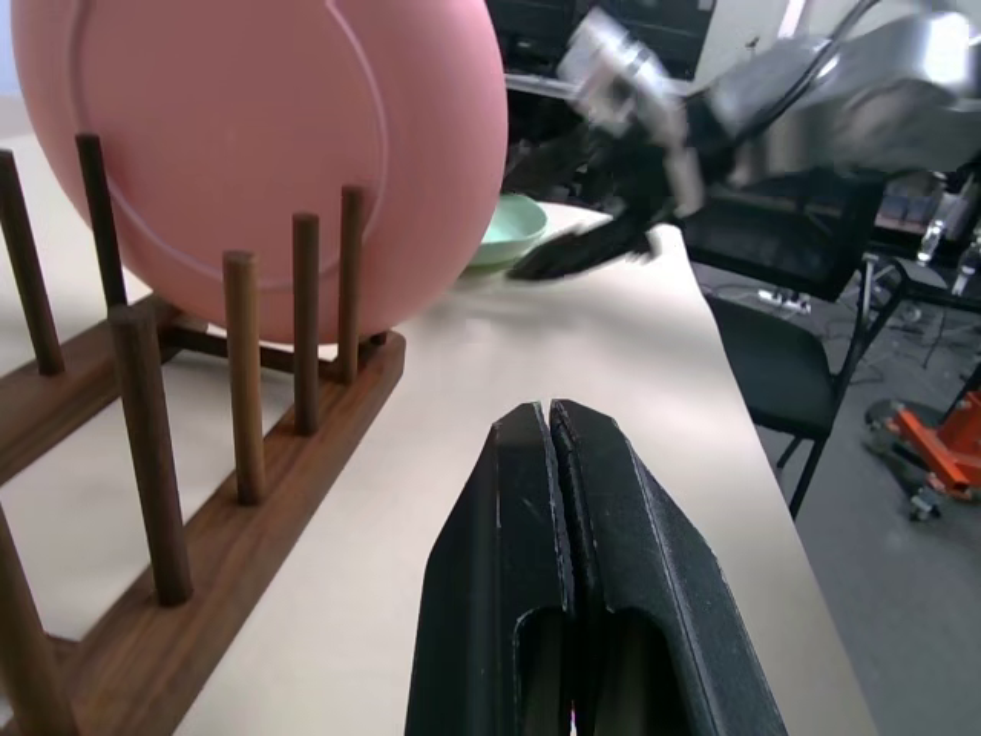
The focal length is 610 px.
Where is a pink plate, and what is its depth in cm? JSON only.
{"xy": [236, 111], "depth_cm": 21.2}
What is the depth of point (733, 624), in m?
0.061
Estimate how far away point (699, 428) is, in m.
0.303
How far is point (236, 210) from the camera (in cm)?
23.1
